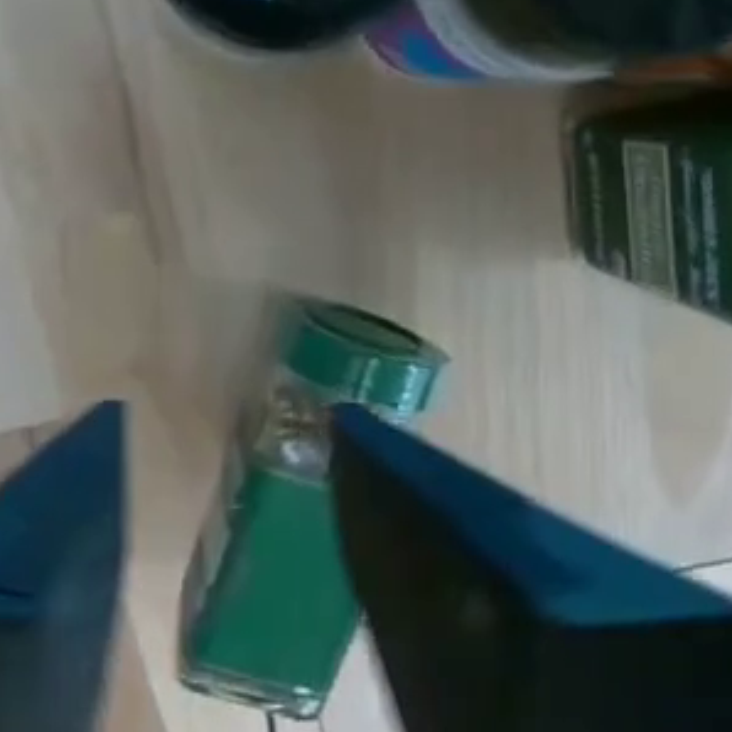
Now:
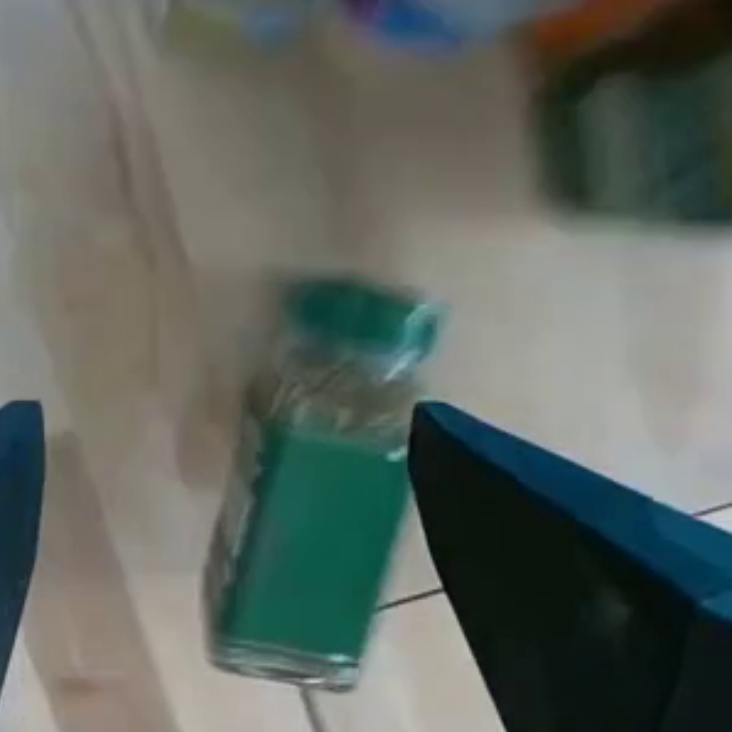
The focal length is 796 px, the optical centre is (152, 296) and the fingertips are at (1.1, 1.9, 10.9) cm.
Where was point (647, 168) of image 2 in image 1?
[670, 247]
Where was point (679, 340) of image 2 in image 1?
[696, 400]
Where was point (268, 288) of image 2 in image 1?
[270, 303]
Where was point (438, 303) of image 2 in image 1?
[441, 352]
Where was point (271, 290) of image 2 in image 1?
[272, 305]
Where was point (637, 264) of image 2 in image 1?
[661, 320]
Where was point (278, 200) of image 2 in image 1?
[291, 211]
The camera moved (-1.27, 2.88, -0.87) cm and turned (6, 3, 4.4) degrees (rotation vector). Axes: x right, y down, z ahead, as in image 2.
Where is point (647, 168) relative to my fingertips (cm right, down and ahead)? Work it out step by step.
Match in image 1: (670, 247)
Lens distortion: small
Without the rotation = (670, 247) rotated by (-6, -3, -4.4) degrees = (609, 294)
Shift in y = 294 − 168 = 126 px
Pixels from centre = 294 − 296 = -2 px
Depth = (focal length × move down − pixels from centre × move ahead) / shift = (796 × 2.88 − (-2) × (-0.87)) / 126 = (2292.48 − 1.74) / 126 = 2290.74 / 126 = 18.2 cm
Right of the camera = (x − centre x) × depth / focal length = (647 − 152) × 18.2 / 796 = 11.3 cm
Down from the camera = (y − centre y) × depth / focal length = (168 − 296) × 18.2 / 796 = -2.9 cm
From the fingertips = (right, down, depth) − fingertips = (11.3, -2.9, 18.2) − (1.1, 1.9, 10.9) = (10.2, -4.8, 7.3) cm
Would closing now pinch that exact spot? no
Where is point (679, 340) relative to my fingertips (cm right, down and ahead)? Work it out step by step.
Match in image 1: (696, 400)
Lens distortion: small
Without the rotation = (696, 400) rotated by (-6, -3, -4.4) degrees = (654, 441)
Shift in y = 441 − 340 = 101 px
Pixels from centre = 441 − 296 = 145 px
Depth = (focal length × move down − pixels from centre × move ahead) / shift = (796 × 2.88 − 145 × (-0.87)) / 101 = (2292.48 − (-126.15)) / 101 = 2418.63 / 101 = 23.9 cm
Right of the camera = (x − centre x) × depth / focal length = (679 − 152) × 23.9 / 796 = 15.8 cm
Down from the camera = (y − centre y) × depth / focal length = (340 − 296) × 23.9 / 796 = 1.3 cm
From the fingertips = (right, down, depth) − fingertips = (15.8, 1.3, 23.9) − (1.1, 1.9, 10.9) = (14.7, -0.6, 13.0) cm
Would closing now pinch that exact spot? no
